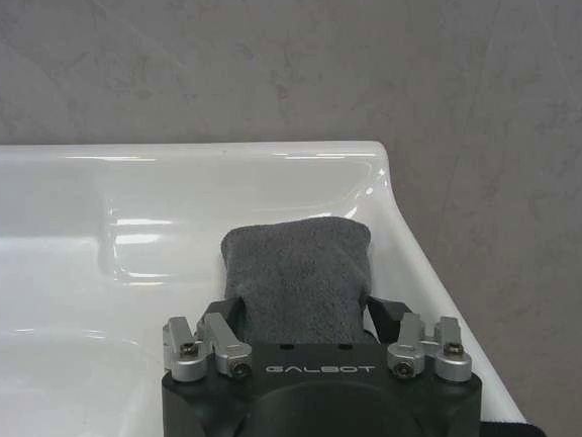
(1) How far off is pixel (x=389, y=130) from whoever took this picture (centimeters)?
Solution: 32.7 centimeters.
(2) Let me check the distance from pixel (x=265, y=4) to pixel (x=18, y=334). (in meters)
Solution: 0.269 meters.
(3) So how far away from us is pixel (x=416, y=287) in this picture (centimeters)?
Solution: 22.8 centimeters.
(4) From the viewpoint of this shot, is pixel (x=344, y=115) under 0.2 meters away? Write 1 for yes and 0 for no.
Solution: 0
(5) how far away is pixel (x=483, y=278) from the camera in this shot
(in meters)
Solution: 0.432 meters.
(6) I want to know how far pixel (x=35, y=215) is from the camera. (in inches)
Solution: 11.6 inches.
